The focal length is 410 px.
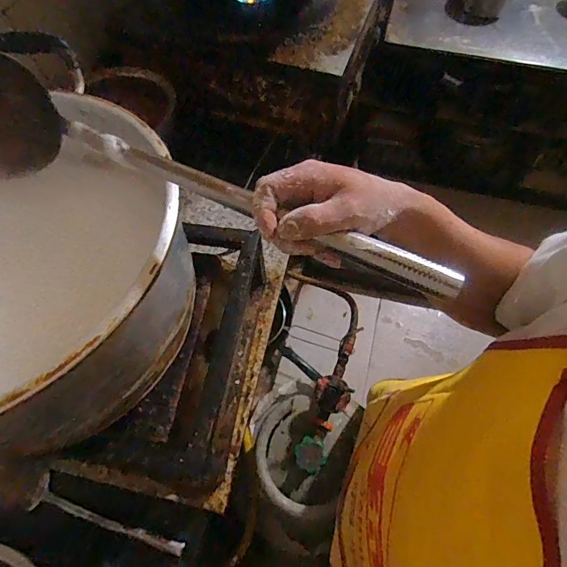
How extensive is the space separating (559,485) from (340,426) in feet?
2.111

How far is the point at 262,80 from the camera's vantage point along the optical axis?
850 mm

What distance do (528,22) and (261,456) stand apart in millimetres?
1348

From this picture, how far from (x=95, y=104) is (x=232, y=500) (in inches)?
27.71

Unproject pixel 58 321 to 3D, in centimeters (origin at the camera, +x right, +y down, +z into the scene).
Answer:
(-33.3, 5.0, 62.9)

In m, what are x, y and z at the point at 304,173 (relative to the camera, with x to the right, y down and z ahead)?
(0.017, -0.087, 0.307)

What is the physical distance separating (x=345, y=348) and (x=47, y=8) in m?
0.920

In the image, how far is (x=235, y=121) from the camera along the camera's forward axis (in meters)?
0.981

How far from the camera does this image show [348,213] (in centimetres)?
30.2

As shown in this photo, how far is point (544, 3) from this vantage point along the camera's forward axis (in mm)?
1123

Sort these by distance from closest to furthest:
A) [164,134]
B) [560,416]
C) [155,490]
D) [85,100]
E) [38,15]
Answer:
1. [560,416]
2. [85,100]
3. [155,490]
4. [38,15]
5. [164,134]

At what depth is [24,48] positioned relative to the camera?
0.459 m

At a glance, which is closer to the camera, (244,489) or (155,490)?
(155,490)

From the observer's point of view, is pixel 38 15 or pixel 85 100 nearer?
pixel 85 100

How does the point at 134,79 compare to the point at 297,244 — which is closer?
the point at 297,244

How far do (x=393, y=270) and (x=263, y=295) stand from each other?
0.490 metres

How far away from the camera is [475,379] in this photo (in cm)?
33.1

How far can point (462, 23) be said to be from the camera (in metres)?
1.114

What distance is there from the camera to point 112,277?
682 mm

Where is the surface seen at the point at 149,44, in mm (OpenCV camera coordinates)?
(-294, -530, 852)

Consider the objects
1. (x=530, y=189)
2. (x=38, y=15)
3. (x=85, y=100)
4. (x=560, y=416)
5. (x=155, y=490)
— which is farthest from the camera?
(x=530, y=189)

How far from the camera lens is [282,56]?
0.802 meters

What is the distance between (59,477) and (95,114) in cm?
56.2
